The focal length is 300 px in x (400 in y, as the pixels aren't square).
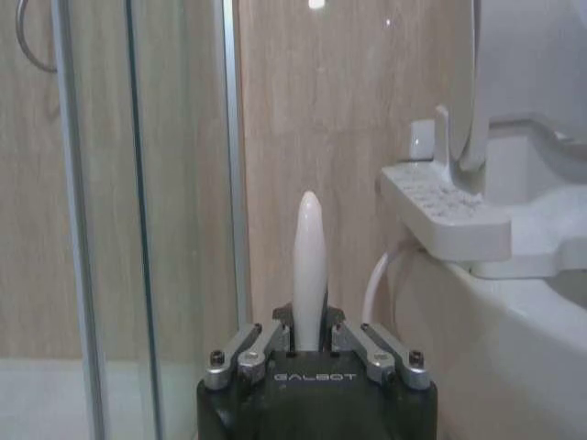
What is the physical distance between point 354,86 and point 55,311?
0.933 meters

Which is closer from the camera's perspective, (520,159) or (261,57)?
(520,159)

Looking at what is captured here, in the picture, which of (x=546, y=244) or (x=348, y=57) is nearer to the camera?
(x=546, y=244)

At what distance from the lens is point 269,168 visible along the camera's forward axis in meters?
0.777

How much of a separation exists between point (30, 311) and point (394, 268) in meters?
0.982

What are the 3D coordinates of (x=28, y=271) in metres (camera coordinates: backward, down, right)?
(-0.834, 0.094, -0.741)

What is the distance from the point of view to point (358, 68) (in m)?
0.737

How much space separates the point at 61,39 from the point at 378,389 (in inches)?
15.71

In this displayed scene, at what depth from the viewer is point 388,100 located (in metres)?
0.735

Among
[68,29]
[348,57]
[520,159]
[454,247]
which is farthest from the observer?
[348,57]

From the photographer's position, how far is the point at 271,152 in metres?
0.774

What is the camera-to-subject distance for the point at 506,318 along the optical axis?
30.5 cm

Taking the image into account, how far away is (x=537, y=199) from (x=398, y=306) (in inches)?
10.08

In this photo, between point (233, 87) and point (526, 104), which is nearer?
point (526, 104)

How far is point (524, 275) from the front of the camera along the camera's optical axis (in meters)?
0.350

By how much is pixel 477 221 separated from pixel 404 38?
59.4 cm

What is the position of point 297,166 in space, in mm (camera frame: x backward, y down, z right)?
(-768, -115, 7)

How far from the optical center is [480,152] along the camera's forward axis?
37.5 cm

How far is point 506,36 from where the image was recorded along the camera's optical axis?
13.62 inches

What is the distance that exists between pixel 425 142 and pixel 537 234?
256mm

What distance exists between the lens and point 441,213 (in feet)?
0.910

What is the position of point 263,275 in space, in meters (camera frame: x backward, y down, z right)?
(-0.789, 0.097, -0.083)

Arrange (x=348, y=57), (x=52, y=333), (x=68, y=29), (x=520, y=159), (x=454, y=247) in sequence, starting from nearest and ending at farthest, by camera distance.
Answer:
(x=454, y=247) → (x=68, y=29) → (x=520, y=159) → (x=348, y=57) → (x=52, y=333)
